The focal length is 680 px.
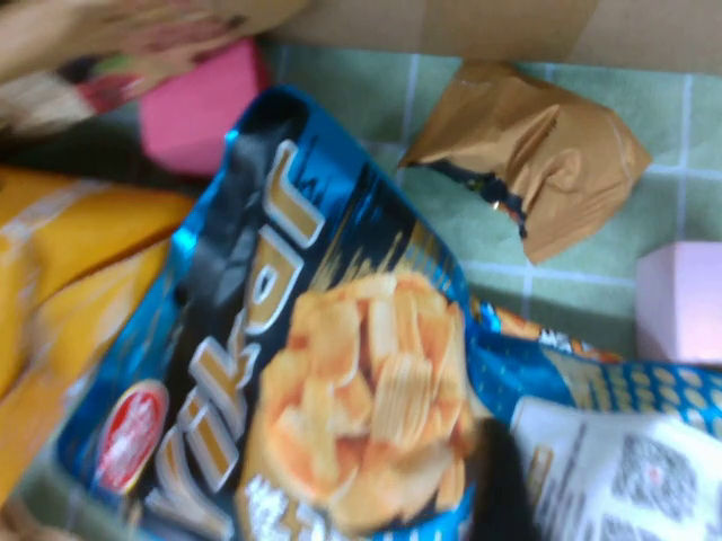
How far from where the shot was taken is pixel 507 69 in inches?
9.60

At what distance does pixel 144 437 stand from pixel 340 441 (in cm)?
6.8

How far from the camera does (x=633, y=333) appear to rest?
23.8cm

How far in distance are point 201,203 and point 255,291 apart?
0.04m

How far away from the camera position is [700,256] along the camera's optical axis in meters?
0.21

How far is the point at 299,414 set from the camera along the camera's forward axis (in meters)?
0.20

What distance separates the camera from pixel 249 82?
8.61 inches

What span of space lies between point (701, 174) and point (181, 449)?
0.20 meters

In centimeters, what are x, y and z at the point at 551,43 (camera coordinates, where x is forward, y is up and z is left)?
(22.9, 7.9, -6.7)

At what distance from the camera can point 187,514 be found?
0.21 metres

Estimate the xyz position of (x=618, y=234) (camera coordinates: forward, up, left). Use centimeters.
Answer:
(24.0, 1.5, -9.4)

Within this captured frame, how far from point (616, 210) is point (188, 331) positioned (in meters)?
0.15

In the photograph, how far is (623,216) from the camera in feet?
0.79

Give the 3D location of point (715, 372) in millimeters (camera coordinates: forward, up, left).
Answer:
(207, -28, -110)

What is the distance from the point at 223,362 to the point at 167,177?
0.09 meters

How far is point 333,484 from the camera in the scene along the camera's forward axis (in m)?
0.19

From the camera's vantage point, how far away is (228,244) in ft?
0.71

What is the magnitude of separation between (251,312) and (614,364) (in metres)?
0.12
